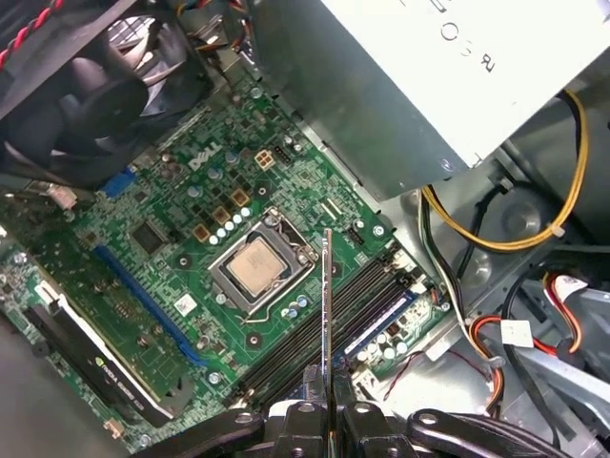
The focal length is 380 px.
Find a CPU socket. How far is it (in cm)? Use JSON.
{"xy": [272, 258], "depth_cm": 26.4}
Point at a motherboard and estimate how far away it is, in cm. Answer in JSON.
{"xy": [166, 291], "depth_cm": 26.9}
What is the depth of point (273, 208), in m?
0.27
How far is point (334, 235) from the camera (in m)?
0.27
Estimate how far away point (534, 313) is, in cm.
27.9
